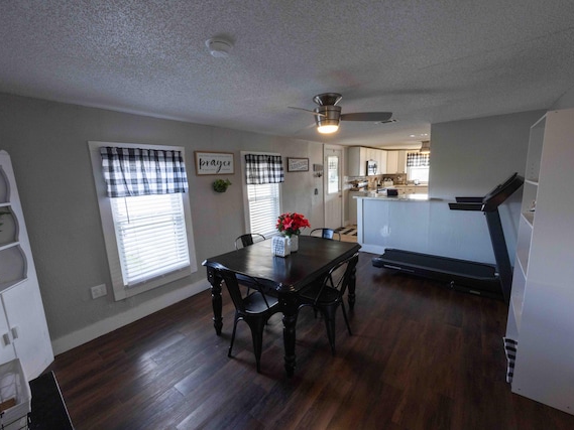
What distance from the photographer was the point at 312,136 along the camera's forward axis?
4.73 metres

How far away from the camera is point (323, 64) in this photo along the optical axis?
5.30 feet

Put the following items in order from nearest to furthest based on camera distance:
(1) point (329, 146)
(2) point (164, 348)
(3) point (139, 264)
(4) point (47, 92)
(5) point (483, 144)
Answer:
(4) point (47, 92) → (2) point (164, 348) → (3) point (139, 264) → (5) point (483, 144) → (1) point (329, 146)

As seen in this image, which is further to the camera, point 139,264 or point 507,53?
point 139,264

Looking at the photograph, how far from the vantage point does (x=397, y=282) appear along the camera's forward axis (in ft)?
11.6

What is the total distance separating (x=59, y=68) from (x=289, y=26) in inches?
58.4

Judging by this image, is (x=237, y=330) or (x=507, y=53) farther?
(x=237, y=330)

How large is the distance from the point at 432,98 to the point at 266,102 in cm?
161

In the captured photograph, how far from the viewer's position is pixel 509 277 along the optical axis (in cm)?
278

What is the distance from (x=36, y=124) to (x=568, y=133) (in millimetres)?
3771

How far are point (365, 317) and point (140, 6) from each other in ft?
9.74

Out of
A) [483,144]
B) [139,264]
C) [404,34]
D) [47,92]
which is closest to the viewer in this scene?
[404,34]

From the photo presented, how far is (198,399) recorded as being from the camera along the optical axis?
1.85m

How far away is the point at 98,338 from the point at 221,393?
5.24 ft

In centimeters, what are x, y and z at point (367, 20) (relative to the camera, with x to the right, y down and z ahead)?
(37, -90, 116)

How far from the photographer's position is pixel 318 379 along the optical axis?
1.96m

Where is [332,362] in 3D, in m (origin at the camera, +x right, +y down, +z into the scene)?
(0.39, 1.24, 2.12)

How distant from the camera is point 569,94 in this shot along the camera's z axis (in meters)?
2.27

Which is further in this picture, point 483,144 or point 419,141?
point 419,141

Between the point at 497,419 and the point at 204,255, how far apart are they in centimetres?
324

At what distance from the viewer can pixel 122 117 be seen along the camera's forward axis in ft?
8.77

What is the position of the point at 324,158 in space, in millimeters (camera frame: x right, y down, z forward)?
(886, -1322, 5925)

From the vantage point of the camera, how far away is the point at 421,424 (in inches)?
61.7
